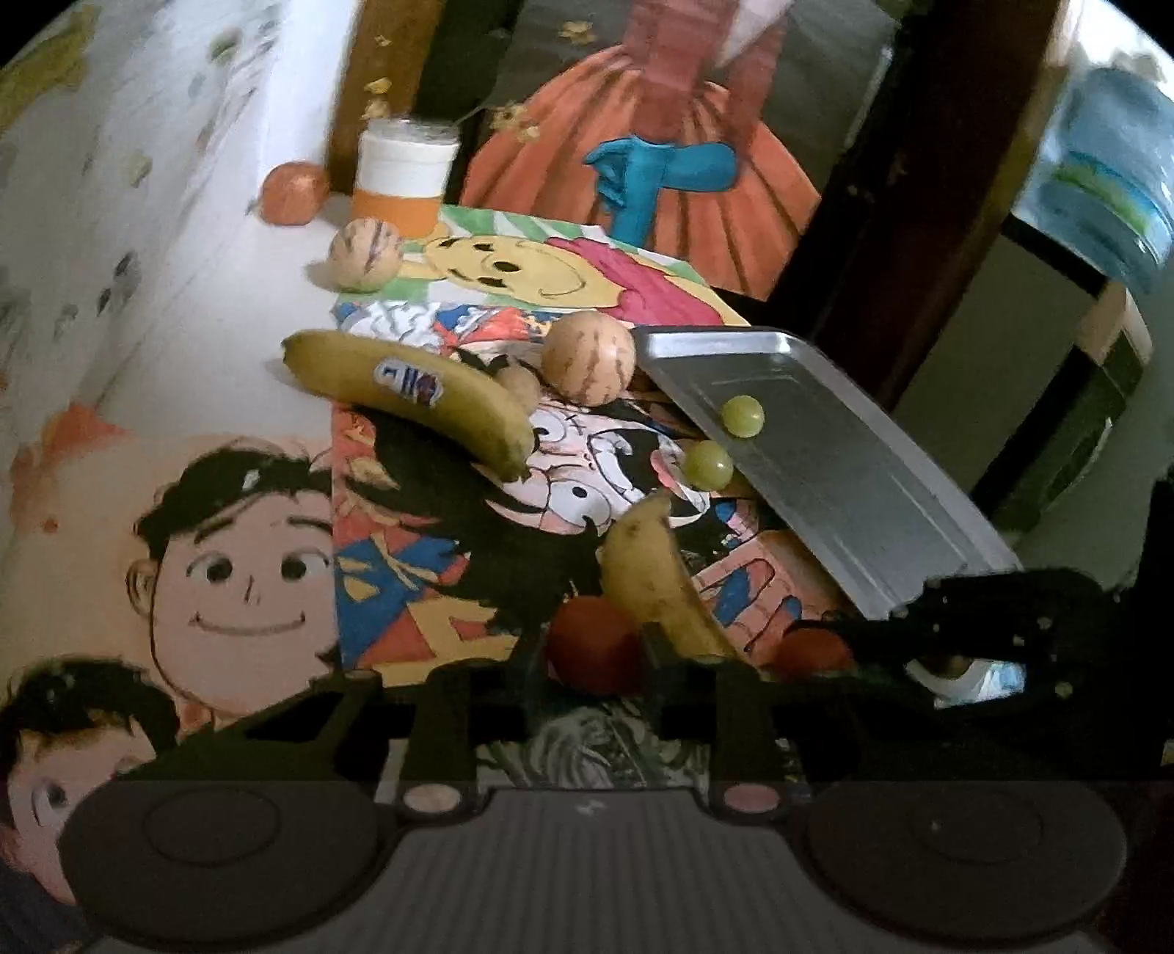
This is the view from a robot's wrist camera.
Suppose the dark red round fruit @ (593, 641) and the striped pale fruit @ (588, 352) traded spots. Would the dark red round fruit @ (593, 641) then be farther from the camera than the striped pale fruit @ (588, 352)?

yes

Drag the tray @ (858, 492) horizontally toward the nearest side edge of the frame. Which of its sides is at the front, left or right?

right

